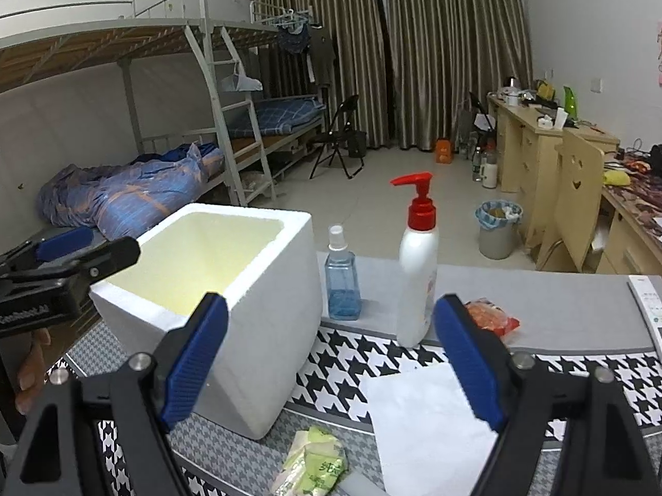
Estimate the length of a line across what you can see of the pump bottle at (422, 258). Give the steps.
Actual size ≈ 3.7 cm
Edge pixels: (398, 260), (436, 258)
Apparent size = sqrt((436 - 398)^2 + (260 - 258)^2) = 38 px
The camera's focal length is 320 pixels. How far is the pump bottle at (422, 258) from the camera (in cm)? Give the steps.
Depth = focal length * actual size / apparent size = 320 * 3.7 / 38 = 31.2 cm
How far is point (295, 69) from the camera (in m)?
3.729
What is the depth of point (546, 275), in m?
0.404
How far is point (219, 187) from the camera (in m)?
2.323
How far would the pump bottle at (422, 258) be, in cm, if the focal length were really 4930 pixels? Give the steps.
Depth = focal length * actual size / apparent size = 4930 * 3.7 / 38 = 480.0 cm
